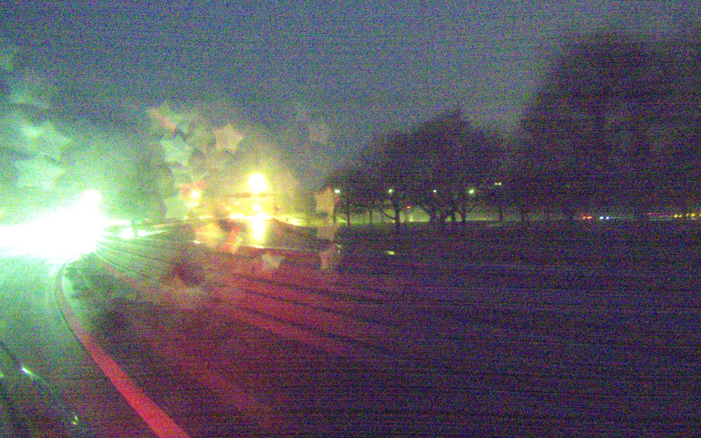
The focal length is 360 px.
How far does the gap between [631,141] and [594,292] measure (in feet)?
26.8

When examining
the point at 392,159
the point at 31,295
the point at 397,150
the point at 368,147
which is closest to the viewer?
the point at 31,295

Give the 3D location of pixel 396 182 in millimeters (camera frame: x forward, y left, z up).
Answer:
(29968, -4243, 2798)

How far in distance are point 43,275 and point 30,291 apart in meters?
3.35

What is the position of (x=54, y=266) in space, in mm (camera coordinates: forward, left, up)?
(13523, 10797, -1768)

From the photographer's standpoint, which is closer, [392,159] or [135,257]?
[135,257]

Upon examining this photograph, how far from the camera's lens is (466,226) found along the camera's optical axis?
196 feet

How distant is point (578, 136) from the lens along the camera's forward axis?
1628cm

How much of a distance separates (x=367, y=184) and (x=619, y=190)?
25.8 metres

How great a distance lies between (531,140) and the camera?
17534mm

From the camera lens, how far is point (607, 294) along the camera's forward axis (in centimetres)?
1081

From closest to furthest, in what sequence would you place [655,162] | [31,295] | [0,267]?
[31,295]
[0,267]
[655,162]

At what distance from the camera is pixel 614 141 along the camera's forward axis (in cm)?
1532

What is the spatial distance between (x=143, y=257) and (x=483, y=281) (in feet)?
23.9

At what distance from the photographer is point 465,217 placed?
59.5 m

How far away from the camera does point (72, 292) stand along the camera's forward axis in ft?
27.8

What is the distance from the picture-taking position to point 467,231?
57468mm

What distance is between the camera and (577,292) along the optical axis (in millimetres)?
11302

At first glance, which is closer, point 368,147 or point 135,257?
point 135,257

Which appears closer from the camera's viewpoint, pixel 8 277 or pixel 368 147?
pixel 8 277

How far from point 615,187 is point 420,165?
43.2 feet

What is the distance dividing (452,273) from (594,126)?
37.4ft

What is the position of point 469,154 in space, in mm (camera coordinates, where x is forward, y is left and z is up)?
(29704, -10127, 5009)
